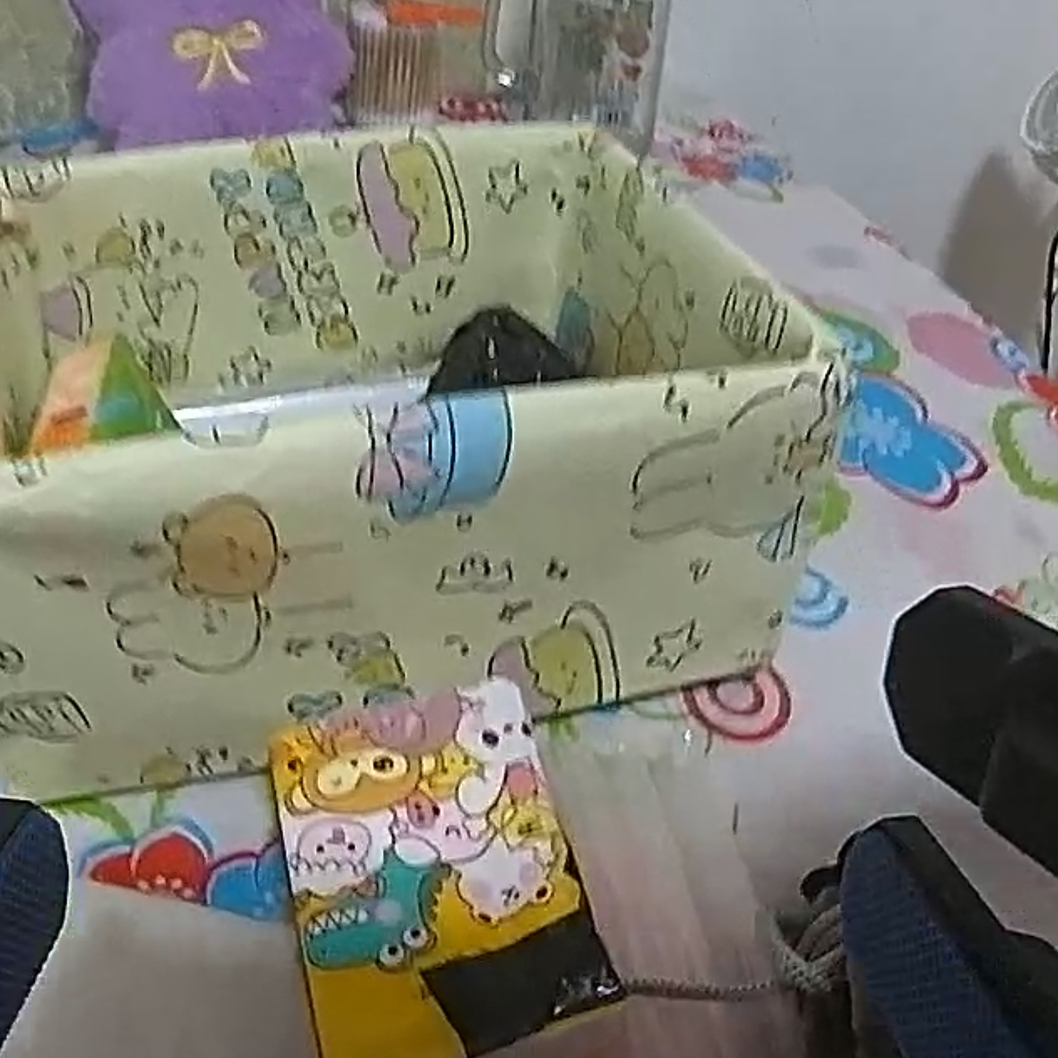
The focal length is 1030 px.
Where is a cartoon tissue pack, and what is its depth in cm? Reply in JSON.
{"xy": [437, 891], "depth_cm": 17.0}
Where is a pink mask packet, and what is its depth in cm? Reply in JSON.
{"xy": [668, 1013], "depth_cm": 18.6}
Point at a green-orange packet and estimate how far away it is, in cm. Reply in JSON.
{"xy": [91, 402], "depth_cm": 24.0}
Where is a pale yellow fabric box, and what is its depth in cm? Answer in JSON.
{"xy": [369, 529], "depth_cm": 18.3}
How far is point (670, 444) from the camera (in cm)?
19.3
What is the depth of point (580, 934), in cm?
16.1
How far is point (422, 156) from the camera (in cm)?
29.7
